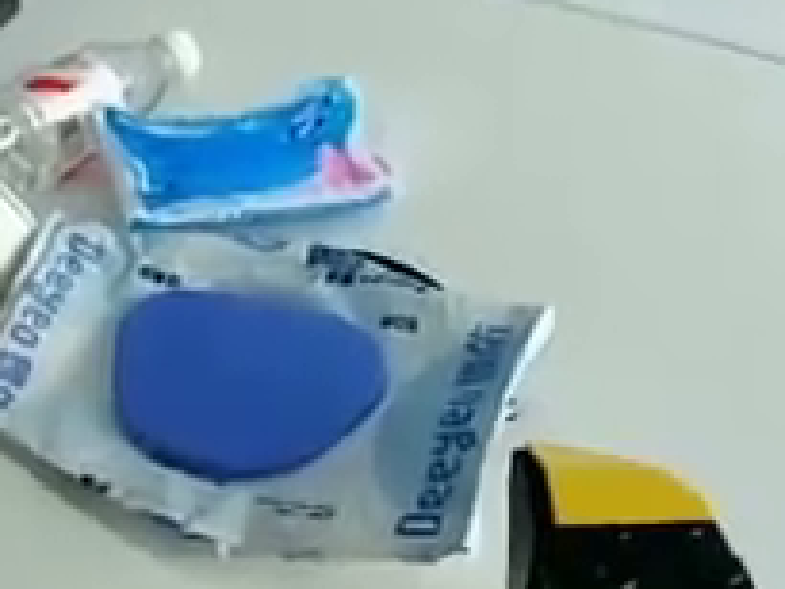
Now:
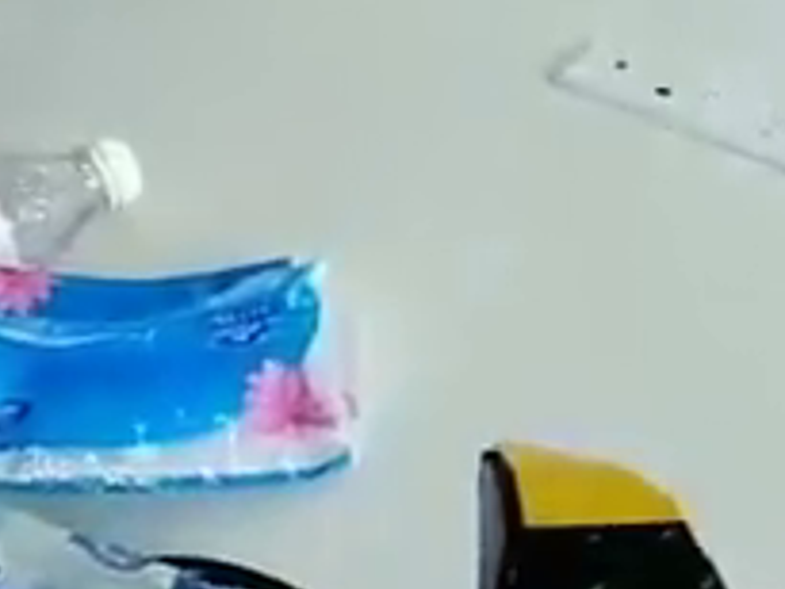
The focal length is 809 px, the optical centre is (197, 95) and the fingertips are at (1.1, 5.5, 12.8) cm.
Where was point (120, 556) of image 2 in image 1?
[268, 242]
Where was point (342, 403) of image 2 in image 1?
[377, 166]
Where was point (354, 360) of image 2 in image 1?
[380, 143]
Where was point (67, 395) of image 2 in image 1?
[199, 172]
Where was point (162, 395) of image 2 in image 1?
[263, 166]
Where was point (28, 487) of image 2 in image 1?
[187, 224]
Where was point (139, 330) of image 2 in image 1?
[243, 124]
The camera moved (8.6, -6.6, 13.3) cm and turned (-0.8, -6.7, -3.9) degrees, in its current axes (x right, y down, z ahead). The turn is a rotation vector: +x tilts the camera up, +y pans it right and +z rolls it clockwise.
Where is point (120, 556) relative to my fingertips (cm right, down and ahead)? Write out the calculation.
Match in image 1: (268, 242)
Lens distortion: too large to triangulate
Estimated depth ≈ 19.5 cm
Right of the camera ≈ -2.1 cm
Down from the camera ≈ 12.7 cm
From the fingertips = (right, down, depth) − fingertips = (-2.1, 12.7, 19.5) − (1.1, 5.5, 12.8) = (-3.2, 7.2, 6.7) cm
Would the fingertips close on that exact spot? no
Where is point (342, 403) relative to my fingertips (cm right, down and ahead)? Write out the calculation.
Match in image 1: (377, 166)
Lens distortion: too large to triangulate
Estimated depth ≈ 25.6 cm
Right of the camera ≈ 4.9 cm
Down from the camera ≈ 10.4 cm
From the fingertips = (right, down, depth) − fingertips = (4.9, 10.4, 25.6) − (1.1, 5.5, 12.8) = (3.8, 4.9, 12.8) cm
Would the fingertips close on that exact spot? no
